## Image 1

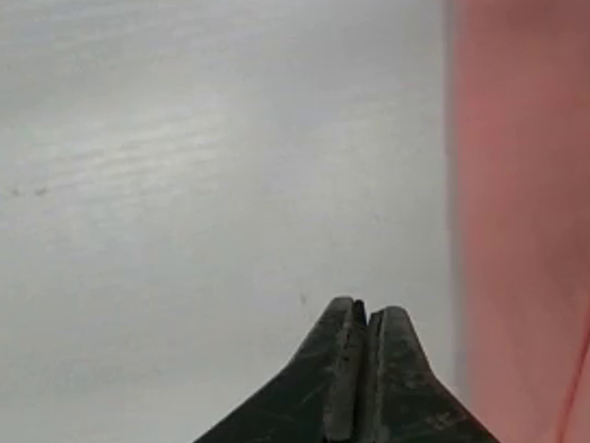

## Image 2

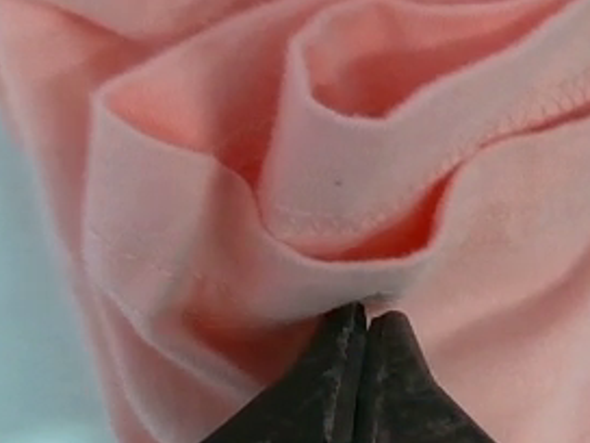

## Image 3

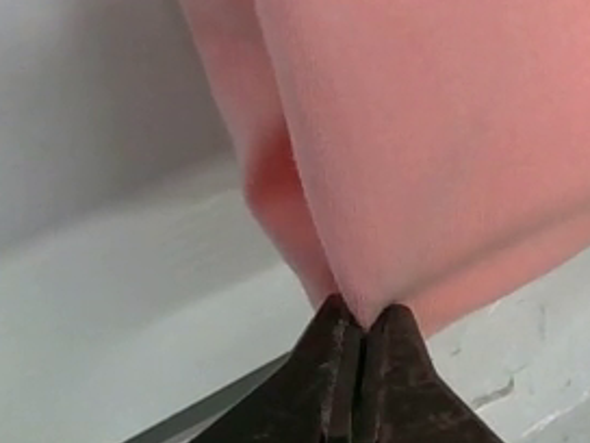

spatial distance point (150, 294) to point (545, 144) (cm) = 9.3
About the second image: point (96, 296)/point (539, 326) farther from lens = point (539, 326)
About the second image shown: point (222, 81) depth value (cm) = 12.6
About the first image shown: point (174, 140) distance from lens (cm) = 23.7
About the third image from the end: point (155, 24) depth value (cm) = 22.4
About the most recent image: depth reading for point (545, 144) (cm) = 17.2
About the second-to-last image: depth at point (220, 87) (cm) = 12.6
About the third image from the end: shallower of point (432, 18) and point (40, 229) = point (432, 18)
